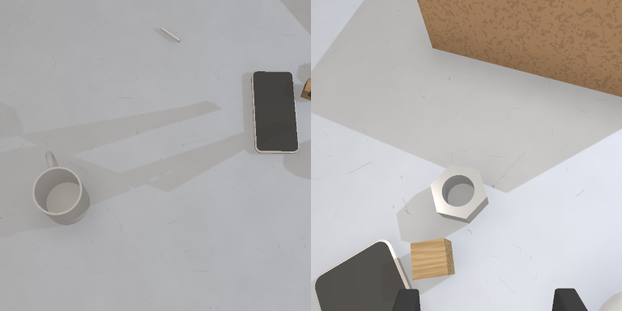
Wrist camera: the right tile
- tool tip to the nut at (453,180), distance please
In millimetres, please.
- The gap is 99mm.
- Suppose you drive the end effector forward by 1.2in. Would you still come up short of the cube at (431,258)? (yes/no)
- Yes
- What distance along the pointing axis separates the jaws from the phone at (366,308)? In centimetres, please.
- Around 4.6cm to go.
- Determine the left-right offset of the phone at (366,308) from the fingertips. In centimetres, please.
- Roughly 8.2cm to the left.
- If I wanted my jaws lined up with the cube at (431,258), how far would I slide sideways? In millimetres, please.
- Just about 32mm to the left.
